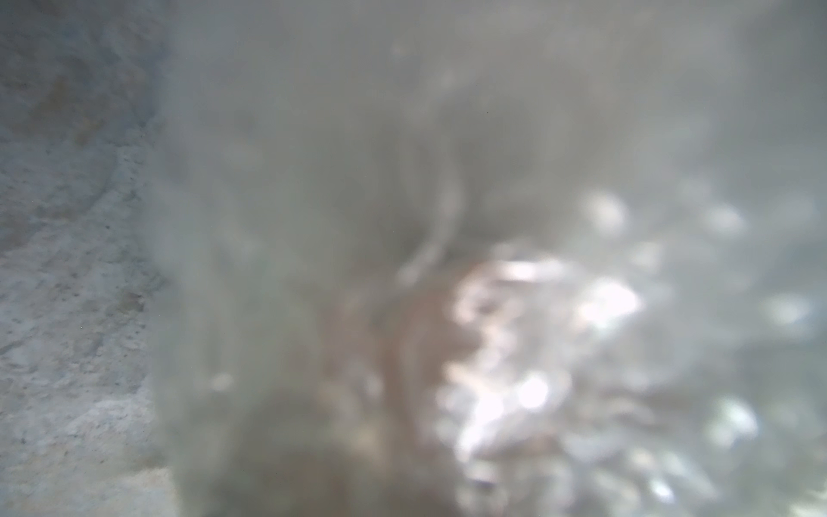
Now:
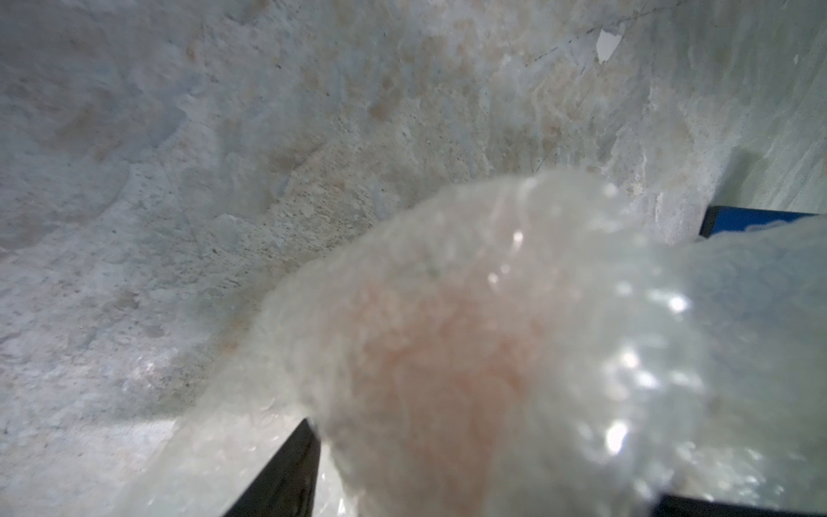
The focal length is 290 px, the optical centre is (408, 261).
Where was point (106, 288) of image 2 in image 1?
[107, 288]
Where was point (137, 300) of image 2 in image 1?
[141, 300]
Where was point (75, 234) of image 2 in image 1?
[67, 232]
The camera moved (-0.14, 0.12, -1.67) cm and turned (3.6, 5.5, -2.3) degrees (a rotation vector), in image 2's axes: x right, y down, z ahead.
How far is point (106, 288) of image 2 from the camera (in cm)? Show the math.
Match in image 1: (107, 288)
Lens distortion: small
With the camera's turn undone = (107, 288) rotated by (-3.6, -5.5, 2.3) degrees = (39, 297)
Parallax in x = 39 - 106 = -67 px
Pixels from centre = 39 - 408 = -369 px
Depth = (focal length * move right - pixels from centre * move ahead) / parallax = (290 * (-0.14) - (-369) * (-1.67)) / (-67) = (-40.6 - 616.23) / (-67) = -656.83 / (-67) = 9.8 cm
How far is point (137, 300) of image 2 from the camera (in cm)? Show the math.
Match in image 1: (141, 300)
Lens distortion: small
With the camera's turn undone = (141, 300) rotated by (-3.6, -5.5, 2.3) degrees = (79, 311)
Parallax in x = 79 - 137 = -58 px
Pixels from centre = 79 - 408 = -329 px
Depth = (focal length * move right - pixels from centre * move ahead) / parallax = (290 * (-0.14) - (-329) * (-1.67)) / (-58) = (-40.6 - 549.43) / (-58) = -590.03 / (-58) = 10.2 cm
